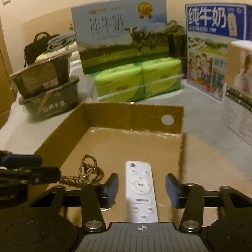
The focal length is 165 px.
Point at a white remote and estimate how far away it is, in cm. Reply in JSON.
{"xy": [141, 190], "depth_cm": 21.4}
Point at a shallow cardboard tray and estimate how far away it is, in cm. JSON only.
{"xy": [133, 115], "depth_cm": 31.9}
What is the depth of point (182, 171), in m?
0.252
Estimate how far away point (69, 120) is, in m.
0.292
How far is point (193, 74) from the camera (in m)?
0.479
